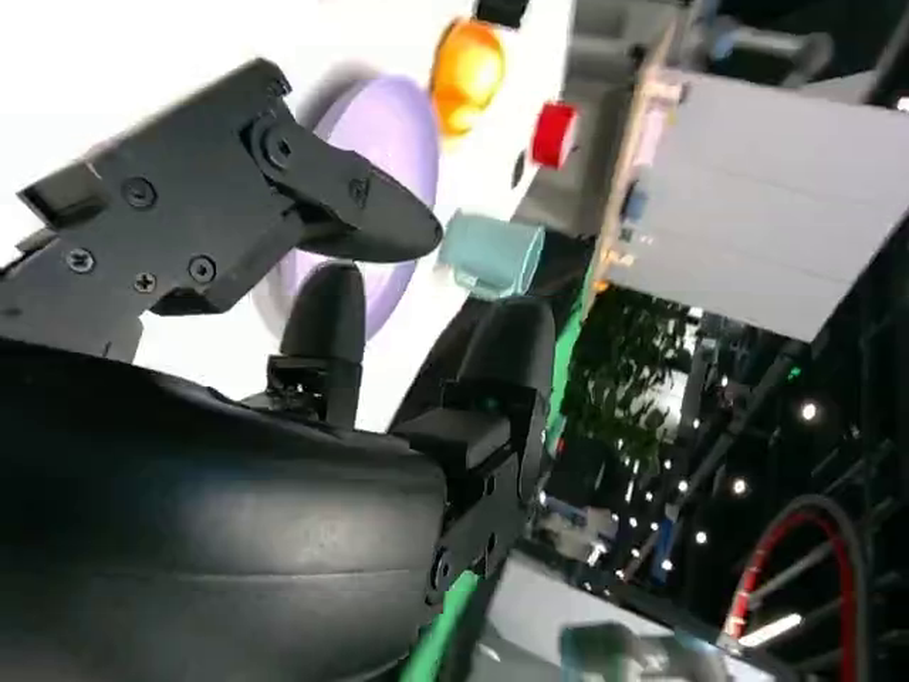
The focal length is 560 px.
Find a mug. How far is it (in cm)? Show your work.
Location: (493, 255)
Endpoints: (482, 297), (496, 220)
Size in the image = √((496 − 482)² + (297 − 220)²) = 78 px
True size ≈ 8.6 cm
Depth = focal length × true size ÷ size in the image = 560 × 8.6 ÷ 78 = 61.7 cm
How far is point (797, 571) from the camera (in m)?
4.320
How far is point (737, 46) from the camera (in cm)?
204.5
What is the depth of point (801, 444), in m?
4.549
